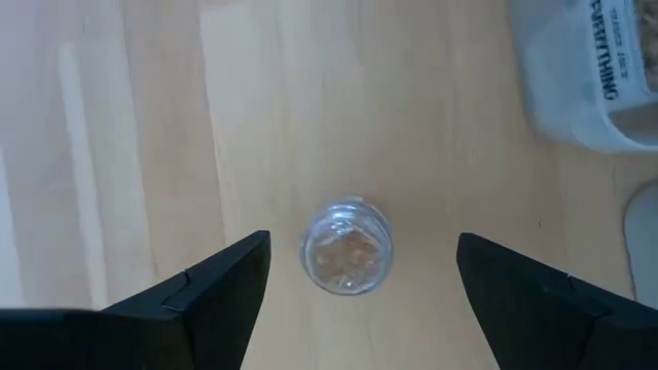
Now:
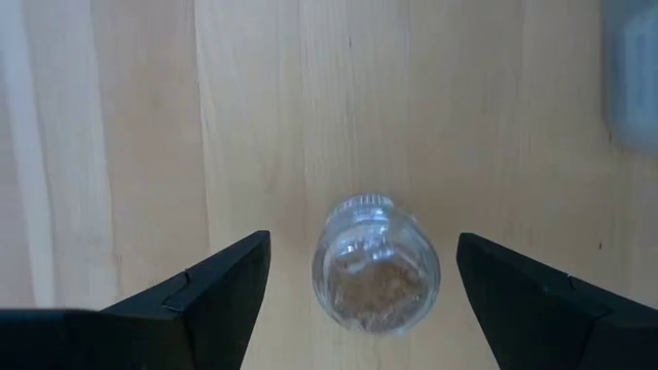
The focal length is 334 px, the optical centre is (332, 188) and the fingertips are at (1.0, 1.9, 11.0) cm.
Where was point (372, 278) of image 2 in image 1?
[340, 249]
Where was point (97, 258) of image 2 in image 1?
[138, 263]
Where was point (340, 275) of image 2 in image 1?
[317, 250]
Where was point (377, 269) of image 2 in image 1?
[343, 243]
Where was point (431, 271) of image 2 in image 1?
[384, 243]
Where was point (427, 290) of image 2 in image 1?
[381, 255]
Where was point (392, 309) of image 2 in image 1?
[357, 271]
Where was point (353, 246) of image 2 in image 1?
[326, 228]
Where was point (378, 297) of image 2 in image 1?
[346, 263]
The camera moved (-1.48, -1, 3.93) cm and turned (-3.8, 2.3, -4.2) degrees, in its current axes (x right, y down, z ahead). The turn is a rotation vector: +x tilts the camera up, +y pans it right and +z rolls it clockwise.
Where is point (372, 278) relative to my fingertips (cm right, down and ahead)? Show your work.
In image 1: (340, 249)
Lens distortion: small
Corrected for the turn = (340, 249) rotated by (3.8, -2.3, 4.2) degrees = (323, 226)
Shift in y = 226 - 278 = -52 px
Pixels from centre = 226 - 188 = 38 px
Depth = (focal length × move down - pixels from centre × move ahead) / shift = (334 × (-1) - 38 × 3.93) / (-52) = (-334 - 149.34) / (-52) = -483.34 / (-52) = 9.3 cm
Right of the camera = (x - centre x) × depth / focal length = (372 - 332) × 9.3 / 334 = 1.1 cm
Down from the camera = (y - centre y) × depth / focal length = (278 - 188) × 9.3 / 334 = 2.5 cm
Offset = (right, down, depth) - fingertips = (1.1, 2.5, 9.3) - (1.0, 1.9, 11.0) = (0.1, 0.6, -1.7) cm
If I closed now, would that point be between the fingertips? yes
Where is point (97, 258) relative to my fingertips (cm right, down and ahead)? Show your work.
In image 1: (138, 263)
Lens distortion: small
Corrected for the turn = (138, 263) rotated by (3.8, -2.3, 4.2) degrees = (118, 227)
Shift in y = 227 - 258 = -31 px
Pixels from centre = 227 - 188 = 39 px
Depth = (focal length × move down - pixels from centre × move ahead) / shift = (334 × (-1) - 39 × 3.93) / (-31) = (-334 - 153.27) / (-31) = -487.27 / (-31) = 15.7 cm
Right of the camera ≈ -11.2 cm
Down from the camera ≈ 3.3 cm
Offset = (right, down, depth) - fingertips = (-11.2, 3.3, 15.7) - (1.0, 1.9, 11.0) = (-12.2, 1.4, 4.7) cm
If I closed now, would that point be between the fingertips? no
